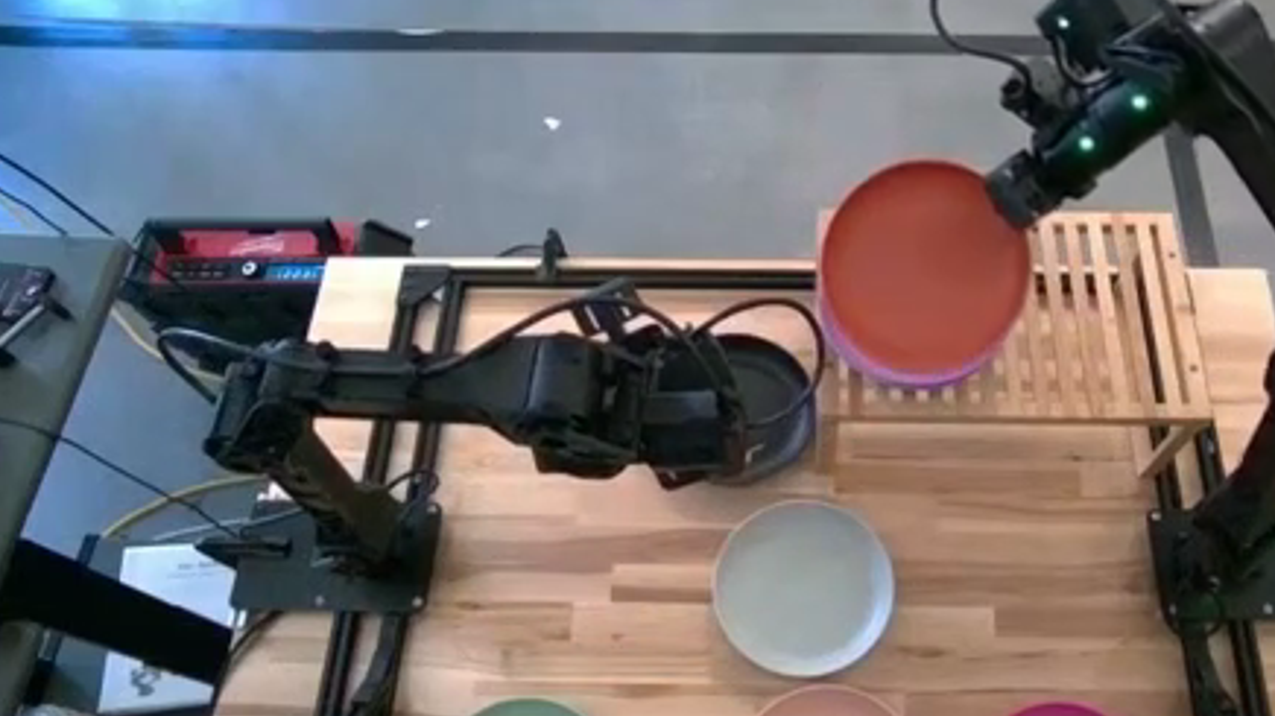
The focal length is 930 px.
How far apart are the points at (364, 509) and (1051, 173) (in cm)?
70.2
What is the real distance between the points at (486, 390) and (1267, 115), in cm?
56.4
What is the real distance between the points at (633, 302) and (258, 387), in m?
0.281
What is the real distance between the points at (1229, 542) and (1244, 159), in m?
0.410
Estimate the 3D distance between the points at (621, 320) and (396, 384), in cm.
18.7
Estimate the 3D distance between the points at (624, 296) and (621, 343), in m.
0.041
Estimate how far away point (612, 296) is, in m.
0.737
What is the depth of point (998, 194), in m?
0.759
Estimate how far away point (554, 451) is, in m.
0.624
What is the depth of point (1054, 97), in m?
0.766
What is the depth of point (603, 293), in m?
0.737
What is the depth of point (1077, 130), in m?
0.754
